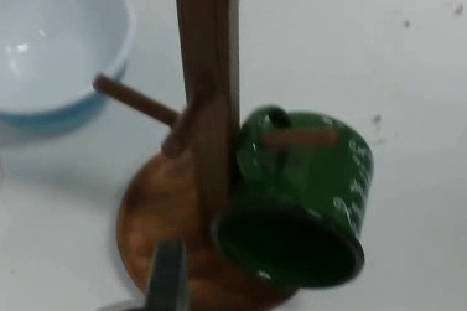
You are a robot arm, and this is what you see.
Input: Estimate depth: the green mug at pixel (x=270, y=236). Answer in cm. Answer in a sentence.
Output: The estimated depth of the green mug at pixel (x=270, y=236) from the camera is 50.0 cm.
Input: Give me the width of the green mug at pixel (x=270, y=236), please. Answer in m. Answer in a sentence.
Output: The width across the green mug at pixel (x=270, y=236) works out to 0.077 m.
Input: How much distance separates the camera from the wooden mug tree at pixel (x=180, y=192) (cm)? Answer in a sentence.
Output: In this image, the depth of the wooden mug tree at pixel (x=180, y=192) is roughly 56.0 cm.
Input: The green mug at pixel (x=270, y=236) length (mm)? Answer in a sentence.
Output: Tip to tip, the green mug at pixel (x=270, y=236) measures about 112 mm.
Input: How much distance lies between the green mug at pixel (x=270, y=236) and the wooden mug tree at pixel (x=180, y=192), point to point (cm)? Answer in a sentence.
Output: The real-world distance between the green mug at pixel (x=270, y=236) and the wooden mug tree at pixel (x=180, y=192) is approximately 9.2 cm.
